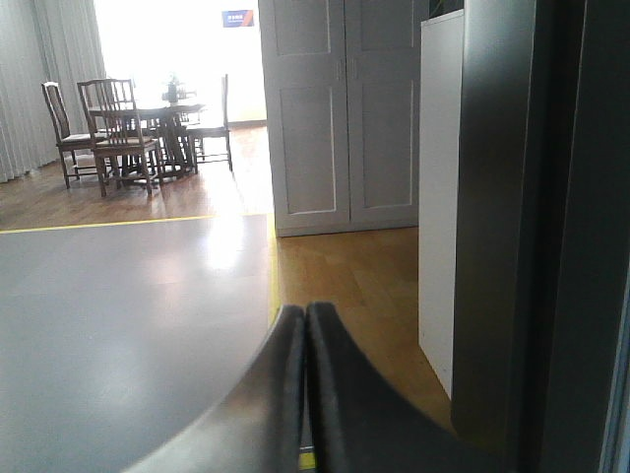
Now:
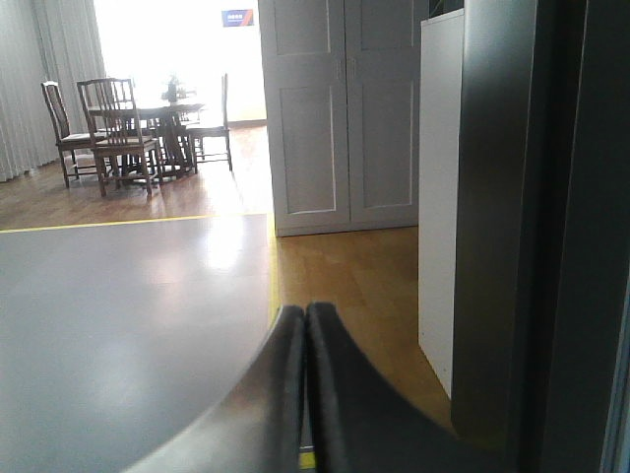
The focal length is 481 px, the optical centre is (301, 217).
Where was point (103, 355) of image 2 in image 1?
[104, 355]
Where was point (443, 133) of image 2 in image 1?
[443, 133]
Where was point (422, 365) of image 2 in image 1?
[422, 365]
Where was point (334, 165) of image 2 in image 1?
[334, 165]
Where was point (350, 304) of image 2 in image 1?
[351, 304]
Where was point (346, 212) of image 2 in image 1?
[346, 212]
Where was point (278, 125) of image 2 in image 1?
[278, 125]
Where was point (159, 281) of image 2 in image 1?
[160, 281]
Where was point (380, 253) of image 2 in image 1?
[380, 254]
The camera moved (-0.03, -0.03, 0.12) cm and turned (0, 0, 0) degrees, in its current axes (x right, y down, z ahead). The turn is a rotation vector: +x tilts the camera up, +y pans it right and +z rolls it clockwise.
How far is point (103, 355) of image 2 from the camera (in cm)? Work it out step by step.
In image 1: (104, 355)
Lens distortion: small
Without the rotation = (104, 355) rotated by (0, 0, 0) degrees = (104, 355)
Disparity in x = 104 - 103 = 1 px, too small to triangulate
Depth ≈ 182.5 cm
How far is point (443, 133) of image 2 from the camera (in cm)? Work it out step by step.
In image 1: (443, 133)
Lens distortion: small
Without the rotation = (443, 133) rotated by (0, 0, 0) degrees = (443, 133)
Disparity in x = 443 - 443 = 0 px, too small to triangulate
Depth ≈ 131.3 cm
